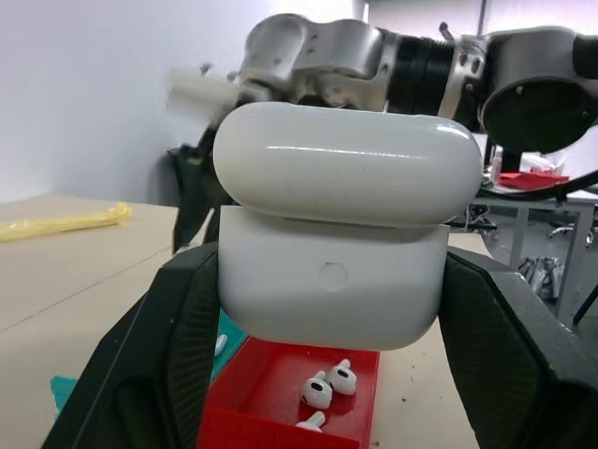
the surface at (493, 72) to the surface at (306, 249) straight line (m)	0.233
the surface at (460, 328) vs the surface at (346, 23) closest	surface at (460, 328)
range delta the surface at (222, 436) minus the surface at (306, 249) (m)	0.096
the surface at (493, 72) depth estimate (m)	0.254
